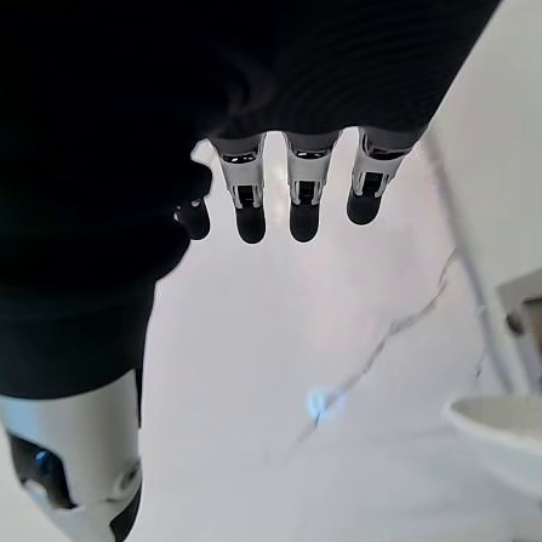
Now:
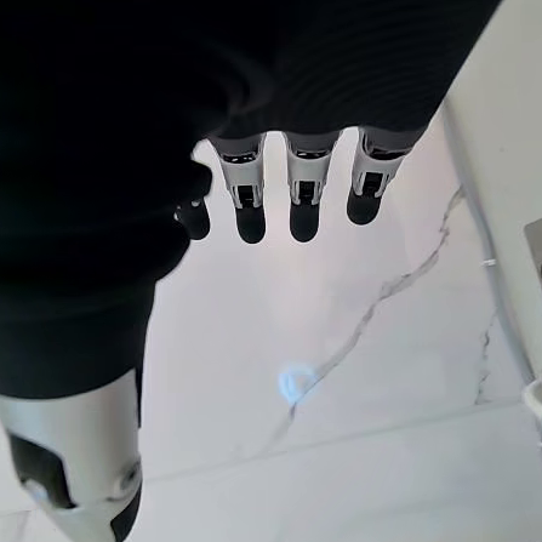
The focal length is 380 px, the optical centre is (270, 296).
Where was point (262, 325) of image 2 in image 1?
[292, 350]
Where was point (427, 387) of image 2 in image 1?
[427, 410]
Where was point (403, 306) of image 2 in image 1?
[408, 341]
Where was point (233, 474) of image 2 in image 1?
[263, 473]
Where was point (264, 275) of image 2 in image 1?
[296, 310]
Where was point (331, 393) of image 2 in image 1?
[347, 410]
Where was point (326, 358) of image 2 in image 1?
[344, 380]
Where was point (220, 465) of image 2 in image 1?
[253, 464]
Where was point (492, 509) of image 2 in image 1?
[482, 520]
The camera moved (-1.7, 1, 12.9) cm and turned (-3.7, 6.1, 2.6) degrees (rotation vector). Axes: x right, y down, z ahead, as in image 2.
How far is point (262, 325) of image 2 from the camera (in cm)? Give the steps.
Match in image 1: (292, 350)
Lens distortion: small
Corrected for the turn = (292, 350) rotated by (3.7, -6.1, -2.6) degrees = (253, 325)
Shift in x = 253 - 262 = -9 px, too small to triangulate
Depth ≈ 52.7 cm
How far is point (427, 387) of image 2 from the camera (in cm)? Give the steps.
Match in image 1: (427, 410)
Lens distortion: small
Corrected for the turn = (427, 410) rotated by (3.7, -6.1, -2.6) degrees = (384, 374)
Shift in x = 384 - 427 = -43 px
Pixels from centre = 384 - 270 = 114 px
Depth = (focal length · move right - pixels from centre · move ahead) / shift = (380 · (-1.7) - 114 · 12.9) / (-43) = (-646 - 1470.6) / (-43) = -2116.6 / (-43) = 49.2 cm
